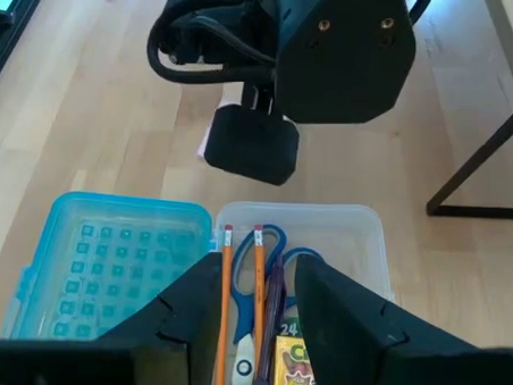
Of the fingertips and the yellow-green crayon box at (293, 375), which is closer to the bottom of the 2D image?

the yellow-green crayon box at (293, 375)

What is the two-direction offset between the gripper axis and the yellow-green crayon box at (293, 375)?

3.4 cm to the right / 13.1 cm down

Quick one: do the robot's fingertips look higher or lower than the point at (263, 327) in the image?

higher

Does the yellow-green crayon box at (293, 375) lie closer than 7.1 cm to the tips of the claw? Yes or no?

no

